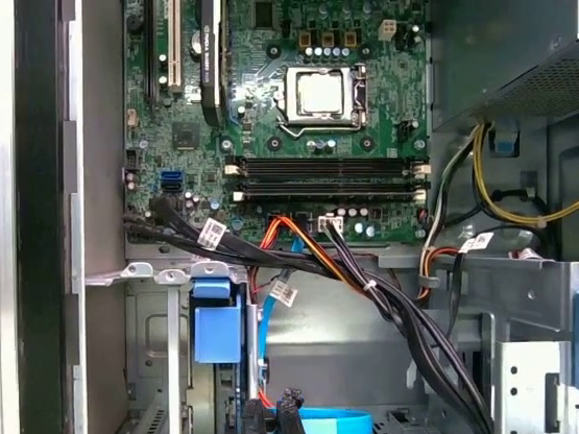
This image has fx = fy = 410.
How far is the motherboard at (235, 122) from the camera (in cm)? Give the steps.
Physical span ≈ 24.2 cm
Edges: (126, 122), (426, 122)
Span in pixels = 426 - 126 = 300 px
Distance from the camera = focal length * physical span / span in pixels = 410 * 24.2 / 300 = 33.1 cm
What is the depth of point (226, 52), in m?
0.274
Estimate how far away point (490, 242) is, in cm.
31.1
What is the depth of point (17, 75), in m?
0.173
